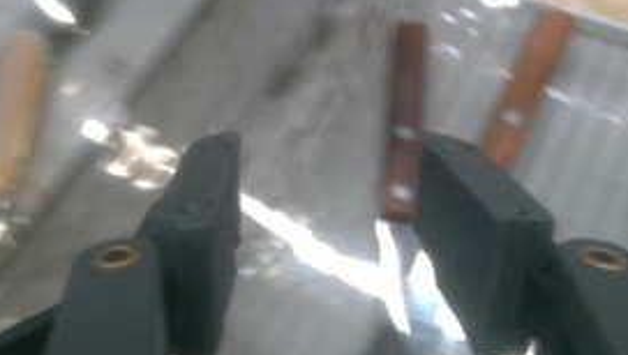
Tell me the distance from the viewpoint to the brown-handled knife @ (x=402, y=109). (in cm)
21.4
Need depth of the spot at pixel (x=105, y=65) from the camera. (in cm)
24.8
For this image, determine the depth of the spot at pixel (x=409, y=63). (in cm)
22.2
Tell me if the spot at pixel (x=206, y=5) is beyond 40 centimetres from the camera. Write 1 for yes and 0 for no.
0
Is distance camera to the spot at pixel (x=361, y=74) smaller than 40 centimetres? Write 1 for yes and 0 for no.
1
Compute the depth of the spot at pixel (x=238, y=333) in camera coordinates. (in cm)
19.2
